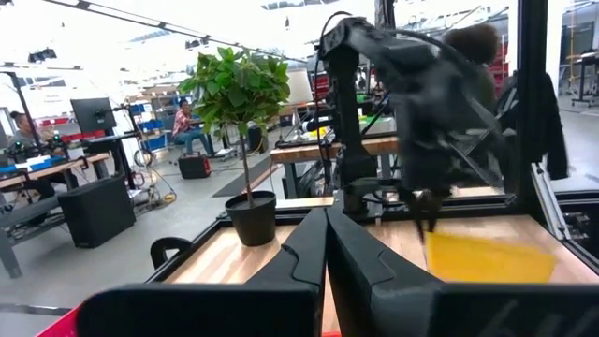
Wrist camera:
Estimate the distance between the camera and pixel x=205, y=90.
1.8 ft
Give me the direct distance from pixel x=232, y=190 to pixel x=115, y=206.
4.8 ft
which of pixel x=296, y=44 and pixel x=232, y=190 does the camera see from farther away
pixel x=296, y=44
Pixel x=186, y=220 from pixel x=195, y=31, distance?
10.4 ft
